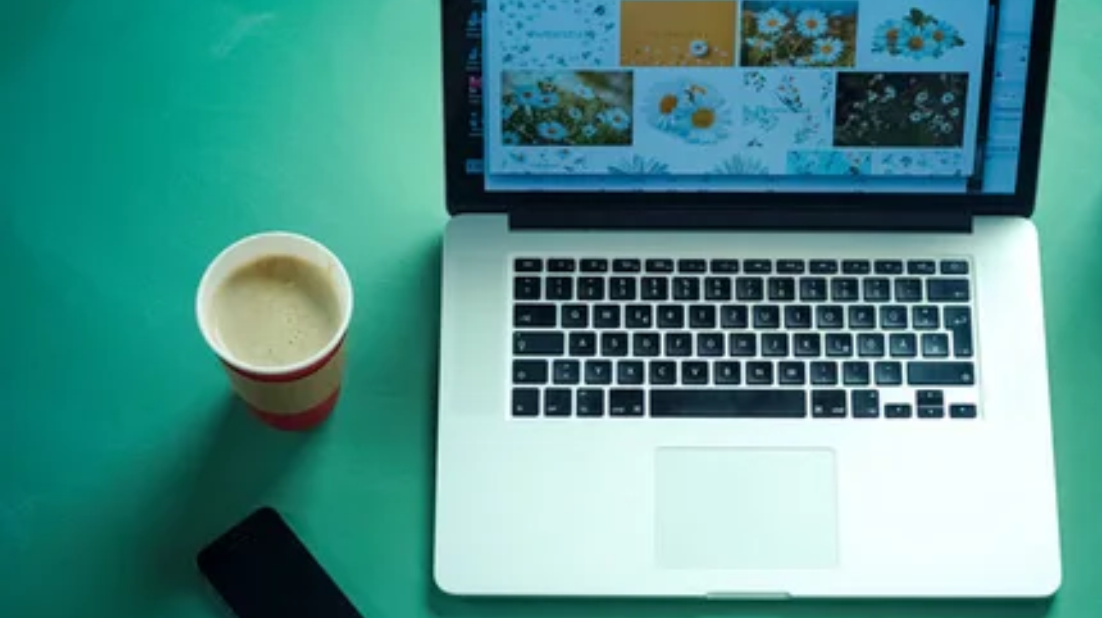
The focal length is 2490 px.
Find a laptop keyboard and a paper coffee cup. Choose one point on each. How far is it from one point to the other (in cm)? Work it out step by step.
Laptop keyboard: pixel (739, 339), depth ≈ 147.9 cm
Paper coffee cup: pixel (270, 342), depth ≈ 142.1 cm
Difference in the image plane ≈ 26.7 cm
Depth difference = 147.9 - 142.1 = 5.8 cm
Total distance = sqrt(difference in the image plane^2 + depth difference^2) = sqrt(26.7^2 + 5.8^2) = 27.3 cm
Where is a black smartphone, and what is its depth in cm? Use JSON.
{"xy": [293, 609], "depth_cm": 142.5}
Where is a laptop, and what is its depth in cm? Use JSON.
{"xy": [747, 224], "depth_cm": 150.4}
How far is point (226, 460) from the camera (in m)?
1.46
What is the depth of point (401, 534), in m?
1.45
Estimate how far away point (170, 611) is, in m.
1.43
